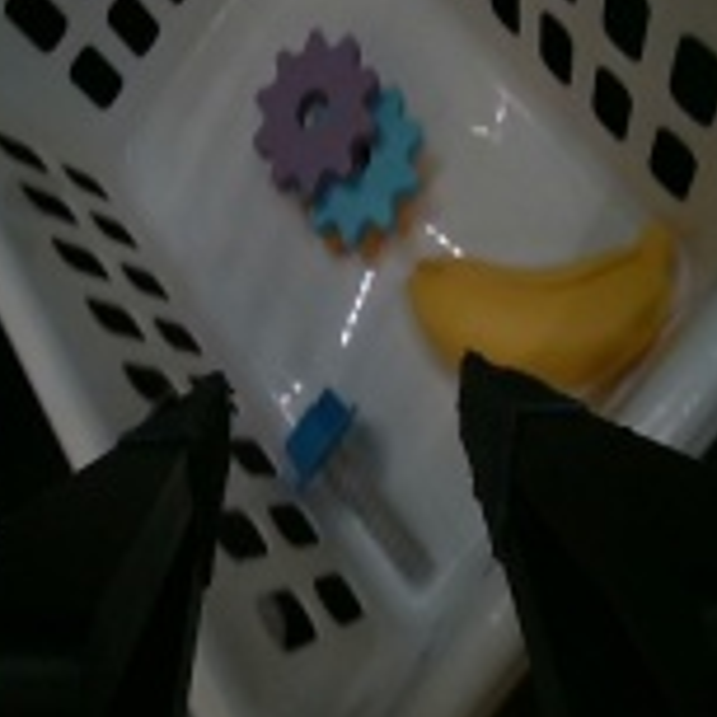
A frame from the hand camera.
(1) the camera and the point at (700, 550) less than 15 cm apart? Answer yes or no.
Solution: yes
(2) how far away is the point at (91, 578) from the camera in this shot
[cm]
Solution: ~7.9 cm
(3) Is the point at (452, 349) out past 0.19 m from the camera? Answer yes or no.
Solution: yes
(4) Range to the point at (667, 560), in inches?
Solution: ~3.2 in
